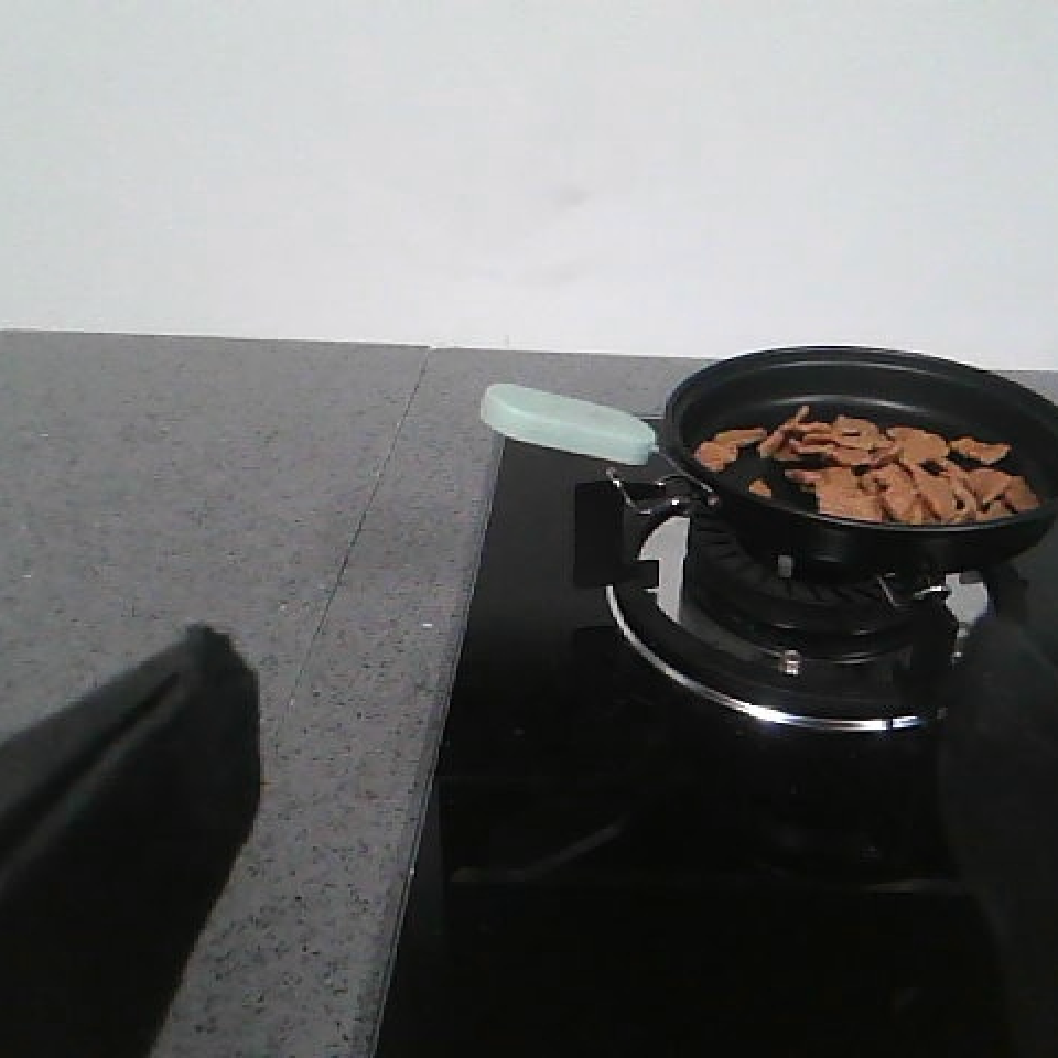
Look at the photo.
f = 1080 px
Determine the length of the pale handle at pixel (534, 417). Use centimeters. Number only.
6.2
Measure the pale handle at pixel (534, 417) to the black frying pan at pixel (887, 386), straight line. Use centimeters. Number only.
20.4
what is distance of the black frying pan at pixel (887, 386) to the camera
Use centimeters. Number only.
49.8
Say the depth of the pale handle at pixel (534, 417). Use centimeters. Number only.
36.2
